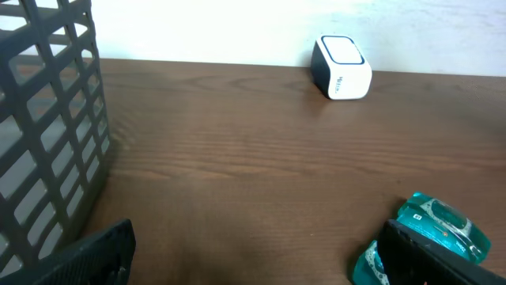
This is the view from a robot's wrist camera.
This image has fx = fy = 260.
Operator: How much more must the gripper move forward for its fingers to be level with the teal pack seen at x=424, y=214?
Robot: 92 mm more.
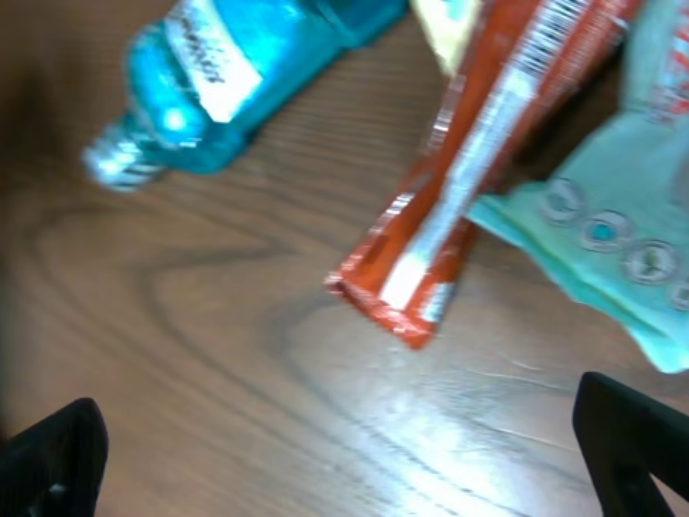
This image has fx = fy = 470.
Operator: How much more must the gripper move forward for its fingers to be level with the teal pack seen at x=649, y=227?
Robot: 48 mm more.
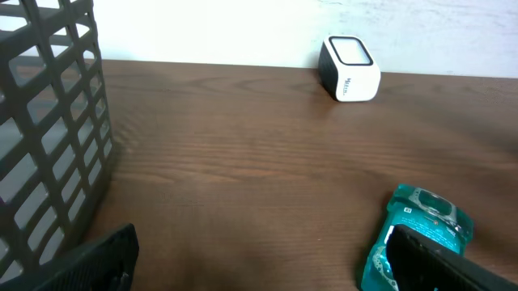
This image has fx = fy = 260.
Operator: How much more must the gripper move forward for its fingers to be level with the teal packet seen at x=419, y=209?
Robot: 129 mm more.
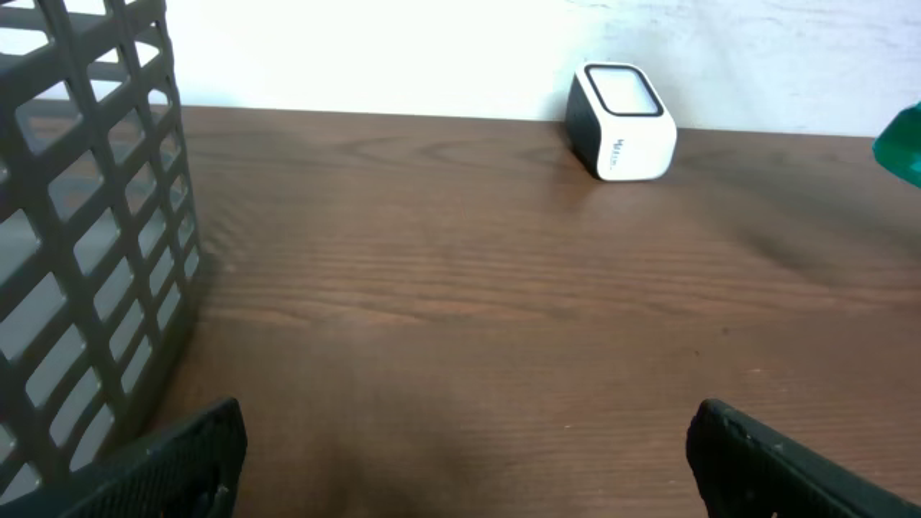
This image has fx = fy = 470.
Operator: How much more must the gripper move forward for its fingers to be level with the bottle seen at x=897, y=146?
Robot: 211 mm more.
